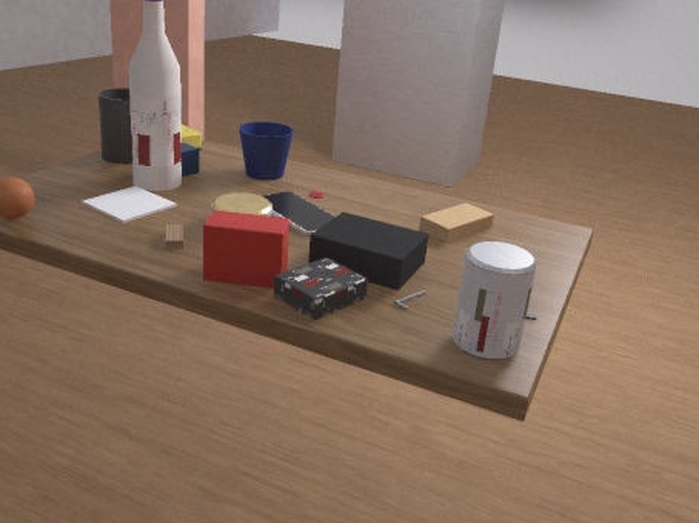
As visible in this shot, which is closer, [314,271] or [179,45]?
[314,271]

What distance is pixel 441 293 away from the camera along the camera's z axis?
3.005 feet

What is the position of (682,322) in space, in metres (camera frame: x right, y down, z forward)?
(0.981, 0.178, 2.171)

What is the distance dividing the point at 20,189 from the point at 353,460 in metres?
0.863

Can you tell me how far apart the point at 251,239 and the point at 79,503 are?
77.3cm

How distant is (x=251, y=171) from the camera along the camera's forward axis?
1222 millimetres

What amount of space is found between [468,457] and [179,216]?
2.782 feet

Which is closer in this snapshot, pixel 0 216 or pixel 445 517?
pixel 0 216

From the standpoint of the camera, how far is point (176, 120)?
111.6cm

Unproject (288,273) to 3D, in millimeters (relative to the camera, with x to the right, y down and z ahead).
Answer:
(-72, 14, 869)

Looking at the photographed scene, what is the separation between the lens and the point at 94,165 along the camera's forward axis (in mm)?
1223

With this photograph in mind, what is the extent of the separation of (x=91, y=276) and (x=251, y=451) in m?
0.704

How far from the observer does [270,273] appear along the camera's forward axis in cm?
87.9

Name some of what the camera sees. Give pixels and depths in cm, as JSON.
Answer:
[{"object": "cup", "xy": [265, 149], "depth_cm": 119.2}, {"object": "bottle", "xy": [154, 102], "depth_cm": 108.1}, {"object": "ball", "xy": [11, 197], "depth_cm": 97.2}, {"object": "box", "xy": [456, 222], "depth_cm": 107.0}]

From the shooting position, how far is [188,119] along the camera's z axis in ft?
7.907

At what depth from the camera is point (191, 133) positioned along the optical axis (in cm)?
132.0

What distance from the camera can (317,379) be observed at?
5.766ft

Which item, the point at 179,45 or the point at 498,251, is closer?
the point at 498,251
